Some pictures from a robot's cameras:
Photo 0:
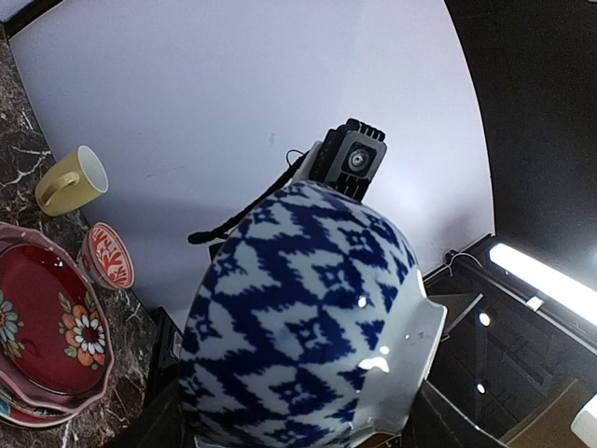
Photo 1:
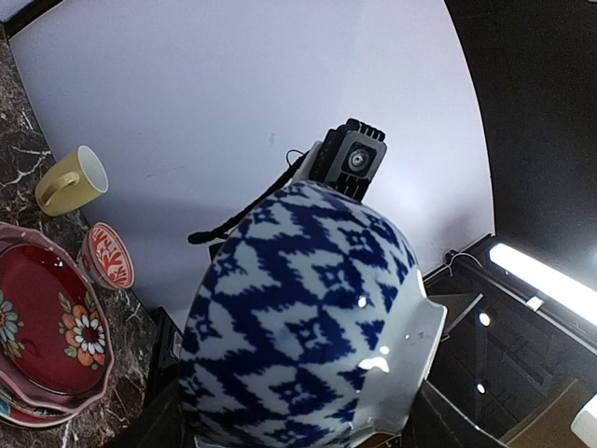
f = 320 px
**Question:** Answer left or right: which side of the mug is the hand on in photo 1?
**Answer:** right

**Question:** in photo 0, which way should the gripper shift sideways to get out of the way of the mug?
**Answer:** right

